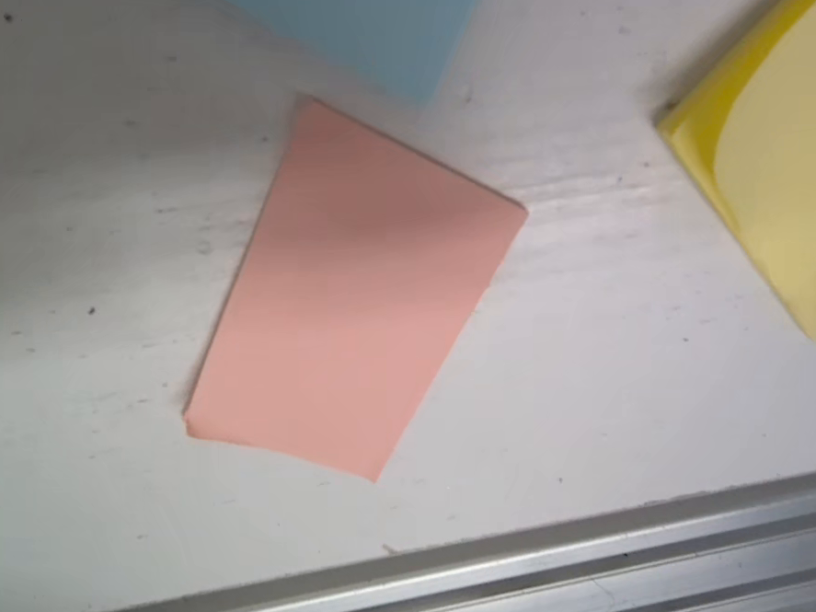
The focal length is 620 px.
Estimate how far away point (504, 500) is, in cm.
17.9
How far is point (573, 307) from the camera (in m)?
0.15
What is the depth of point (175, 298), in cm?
13.1
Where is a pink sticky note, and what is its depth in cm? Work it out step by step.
Pixel: (382, 239)
Edge pixels: (267, 448), (417, 154)
Size in the image = √((417 − 267)² + (448 − 154)²) = 330 px
True size ≈ 7.6 cm
Distance from the camera = focal length × true size ÷ size in the image = 620 × 7.6 ÷ 330 = 14.3 cm
